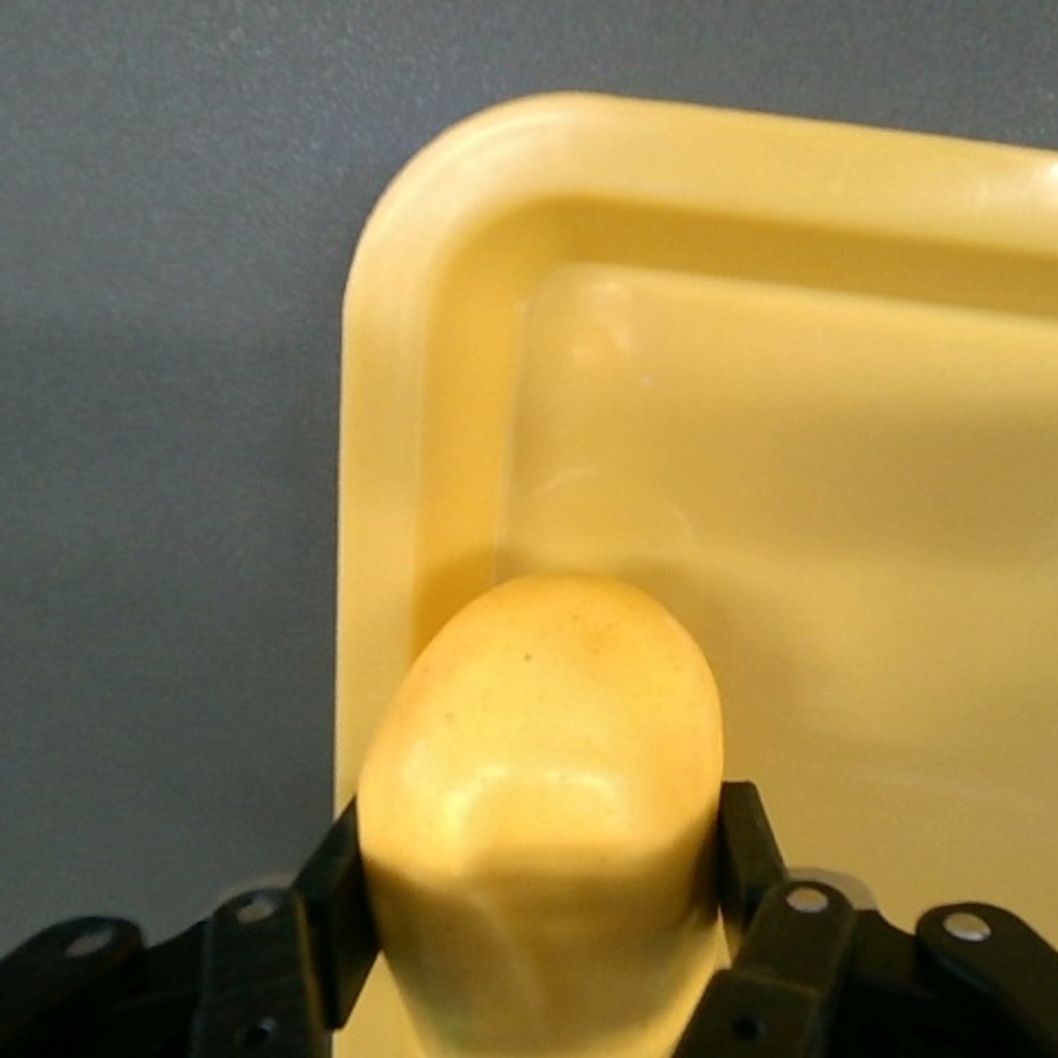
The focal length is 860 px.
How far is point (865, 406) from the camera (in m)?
0.162
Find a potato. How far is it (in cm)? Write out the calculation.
Position in the image: (541, 774)
Edges: (358, 816), (715, 816)
Size in the image = 715 − 358 = 357 px
Physical size ≈ 5.4 cm
Depth = focal length × physical size / size in the image = 860 × 5.4 / 357 = 13.0 cm
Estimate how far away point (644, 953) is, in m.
0.124
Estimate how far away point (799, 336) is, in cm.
15.9
